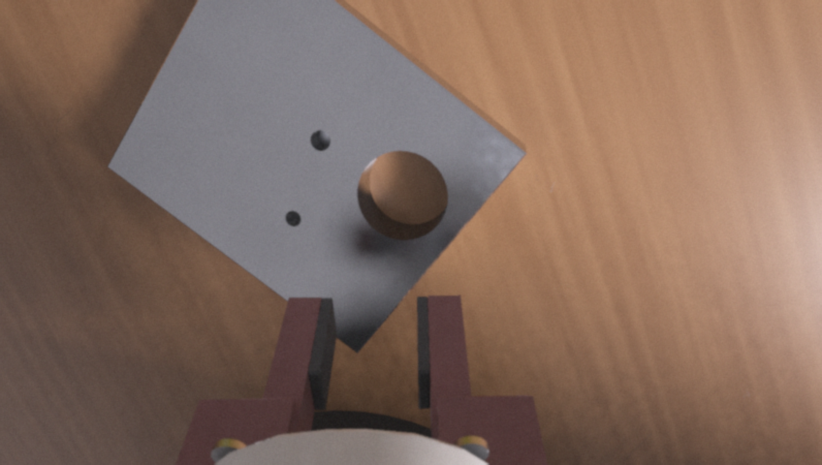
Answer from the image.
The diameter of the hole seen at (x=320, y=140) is 0.5 cm.
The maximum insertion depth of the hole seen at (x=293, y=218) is 0.5 cm.
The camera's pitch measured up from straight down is 20°.
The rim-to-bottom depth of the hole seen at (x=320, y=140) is 0.8 cm.
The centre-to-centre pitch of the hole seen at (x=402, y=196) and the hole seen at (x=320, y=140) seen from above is 2.6 cm.
